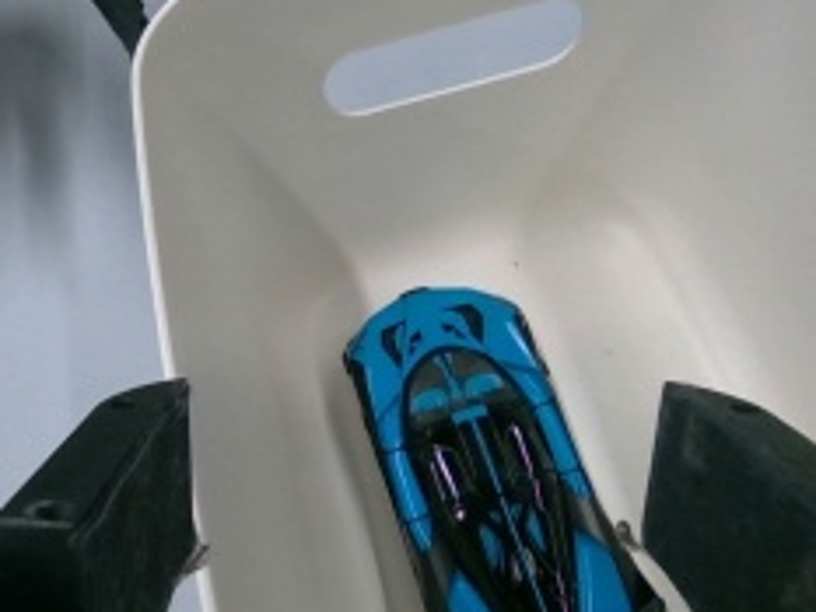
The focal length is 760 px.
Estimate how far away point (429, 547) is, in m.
0.244
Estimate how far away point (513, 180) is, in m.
0.312
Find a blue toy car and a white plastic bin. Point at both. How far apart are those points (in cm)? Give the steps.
Blue toy car: pixel (499, 494), depth ≈ 24.4 cm
White plastic bin: pixel (162, 218), depth ≈ 17.1 cm
Gap across the image ≈ 11.7 cm
Depth gap = 24.4 - 17.1 = 7.3 cm
Straight-line distance = sqrt(gap across the image^2 + depth gap^2) = sqrt(11.7^2 + 7.3^2) = 13.8 cm
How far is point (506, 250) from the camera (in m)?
0.324
